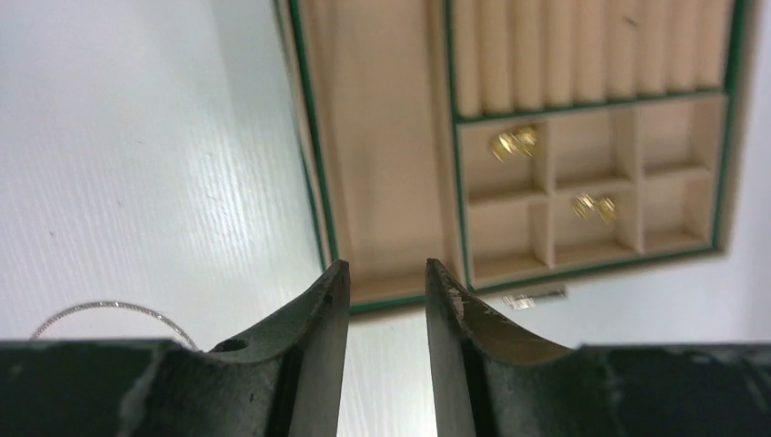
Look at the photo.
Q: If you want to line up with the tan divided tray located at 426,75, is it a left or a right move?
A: right
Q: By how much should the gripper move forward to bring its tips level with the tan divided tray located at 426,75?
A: 9 centimeters
